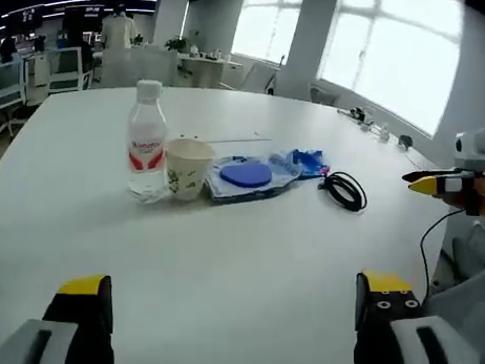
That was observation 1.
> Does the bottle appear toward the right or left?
left
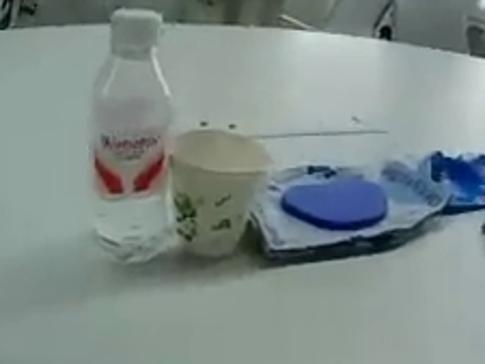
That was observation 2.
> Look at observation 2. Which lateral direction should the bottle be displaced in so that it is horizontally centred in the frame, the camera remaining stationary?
right
